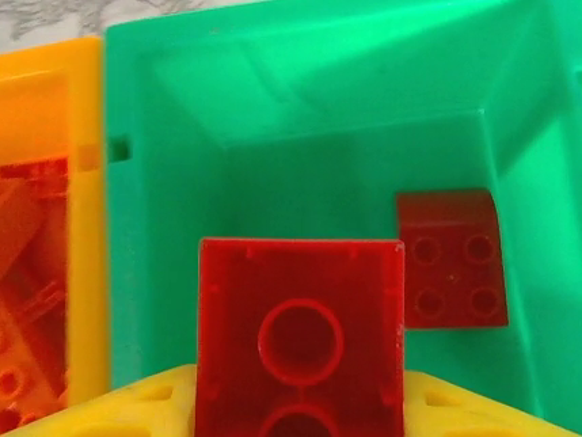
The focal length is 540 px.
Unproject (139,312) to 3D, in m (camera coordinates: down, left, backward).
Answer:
(0.021, 0.035, -0.123)

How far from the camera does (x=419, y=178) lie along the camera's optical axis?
7.64 inches

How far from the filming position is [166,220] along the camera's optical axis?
13.8cm

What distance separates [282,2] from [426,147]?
87 millimetres

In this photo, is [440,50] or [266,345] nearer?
[266,345]

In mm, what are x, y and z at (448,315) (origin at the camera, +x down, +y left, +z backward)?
(30, -49, -167)

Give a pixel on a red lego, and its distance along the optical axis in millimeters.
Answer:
[299, 365], 71 millimeters

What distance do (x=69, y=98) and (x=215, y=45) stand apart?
1.61 inches

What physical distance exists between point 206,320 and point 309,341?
1.4 cm

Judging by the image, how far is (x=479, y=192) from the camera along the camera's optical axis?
0.182 m

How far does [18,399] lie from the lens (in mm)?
166

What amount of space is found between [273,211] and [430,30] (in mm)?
91

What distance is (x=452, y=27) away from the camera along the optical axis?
134 mm

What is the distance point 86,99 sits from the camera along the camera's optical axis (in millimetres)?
137

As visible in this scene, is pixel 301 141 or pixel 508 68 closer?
pixel 508 68

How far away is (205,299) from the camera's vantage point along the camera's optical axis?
0.072 meters

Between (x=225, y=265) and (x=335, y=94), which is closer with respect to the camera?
(x=225, y=265)

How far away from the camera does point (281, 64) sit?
14.6 cm
